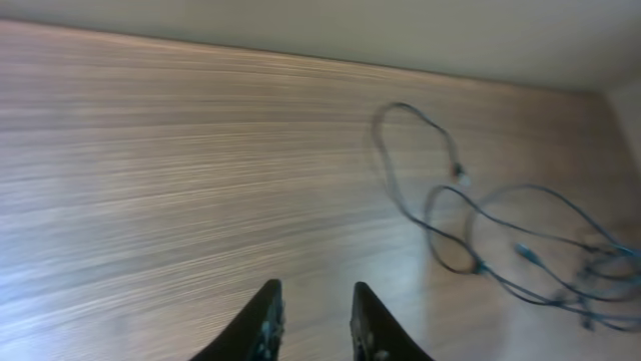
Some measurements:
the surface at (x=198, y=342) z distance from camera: 11.5 inches.
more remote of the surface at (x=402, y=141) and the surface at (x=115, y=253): The surface at (x=402, y=141).
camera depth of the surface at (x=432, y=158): 19.3 inches.
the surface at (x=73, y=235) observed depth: 10.8 inches.
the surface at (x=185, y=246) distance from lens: 12.2 inches.
